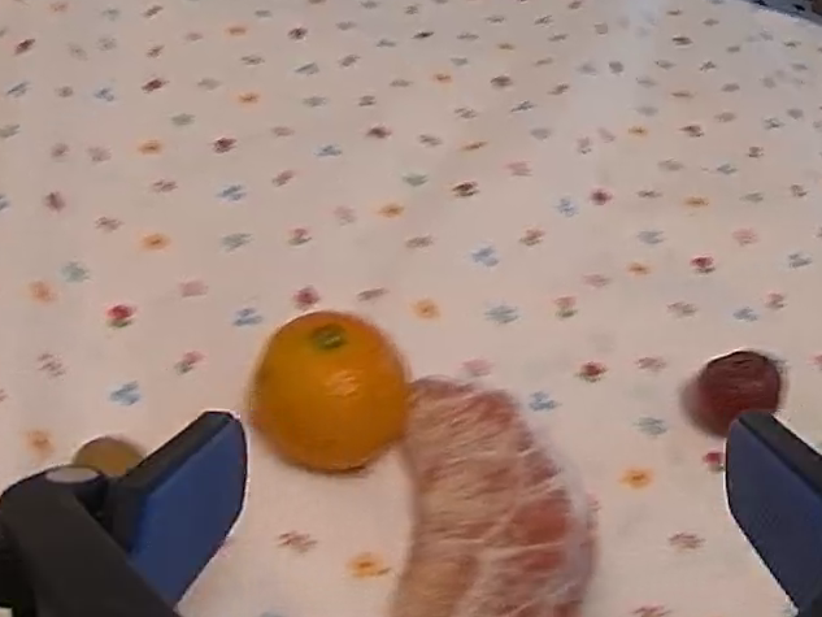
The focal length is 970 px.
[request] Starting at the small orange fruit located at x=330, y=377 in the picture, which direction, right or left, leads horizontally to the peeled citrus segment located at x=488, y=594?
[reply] right
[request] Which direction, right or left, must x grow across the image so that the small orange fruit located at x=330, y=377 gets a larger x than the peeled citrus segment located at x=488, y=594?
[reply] left
